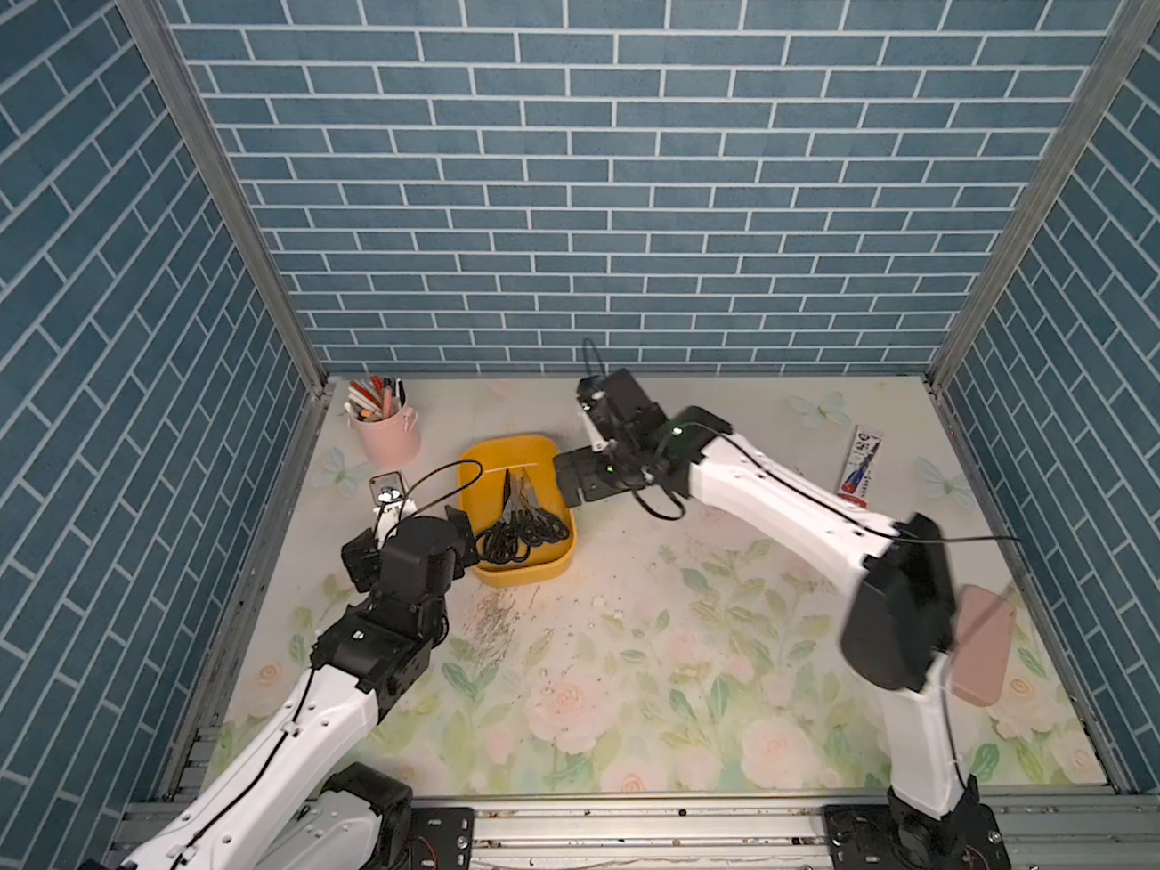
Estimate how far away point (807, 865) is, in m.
0.74
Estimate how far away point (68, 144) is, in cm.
69.2
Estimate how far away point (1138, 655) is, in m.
0.82
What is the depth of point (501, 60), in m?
0.84
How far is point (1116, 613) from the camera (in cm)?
85.1
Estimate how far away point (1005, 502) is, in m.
1.10
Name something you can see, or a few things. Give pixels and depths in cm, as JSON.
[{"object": "aluminium mounting rail", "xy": [1091, 838], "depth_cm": 77.6}, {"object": "pens in pink cup", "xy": [376, 398], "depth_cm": 106.2}, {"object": "pink pen holder cup", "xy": [393, 441], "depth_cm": 107.1}]
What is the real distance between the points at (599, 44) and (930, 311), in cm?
73.2
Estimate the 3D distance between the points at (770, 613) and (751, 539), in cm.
12.1
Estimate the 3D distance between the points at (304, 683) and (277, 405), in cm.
73.7
